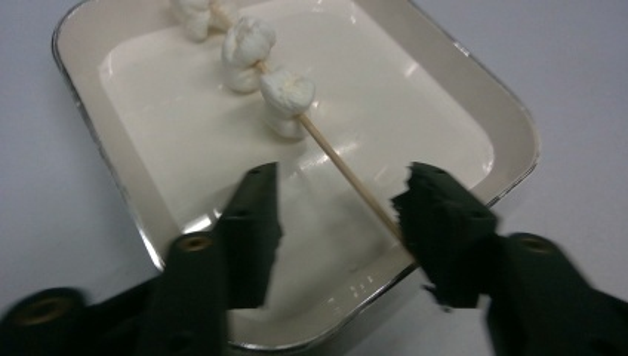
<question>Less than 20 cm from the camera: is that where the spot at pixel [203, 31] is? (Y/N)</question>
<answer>Y</answer>
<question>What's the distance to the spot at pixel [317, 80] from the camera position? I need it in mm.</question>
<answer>approximately 145 mm</answer>
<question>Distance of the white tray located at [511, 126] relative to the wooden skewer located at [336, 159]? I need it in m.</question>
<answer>approximately 0.079 m</answer>
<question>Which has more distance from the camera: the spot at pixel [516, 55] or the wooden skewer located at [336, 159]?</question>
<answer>the spot at pixel [516, 55]</answer>
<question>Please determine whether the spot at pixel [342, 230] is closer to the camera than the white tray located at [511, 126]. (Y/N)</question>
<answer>Y</answer>
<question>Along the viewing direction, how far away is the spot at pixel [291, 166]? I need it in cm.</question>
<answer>approximately 12.2 cm</answer>
